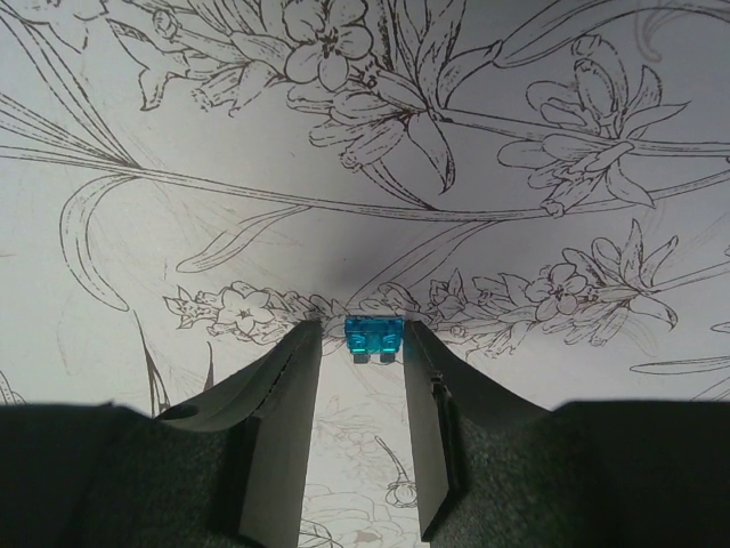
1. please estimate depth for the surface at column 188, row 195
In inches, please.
Roughly 5 in.
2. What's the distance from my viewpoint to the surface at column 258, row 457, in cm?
Roughly 6 cm.
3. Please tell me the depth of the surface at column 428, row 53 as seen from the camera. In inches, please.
Roughly 4 in.
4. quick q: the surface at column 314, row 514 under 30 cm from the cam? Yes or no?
Yes.
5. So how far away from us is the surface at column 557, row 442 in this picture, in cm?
Roughly 4 cm.
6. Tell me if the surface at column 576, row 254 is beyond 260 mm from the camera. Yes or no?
No.
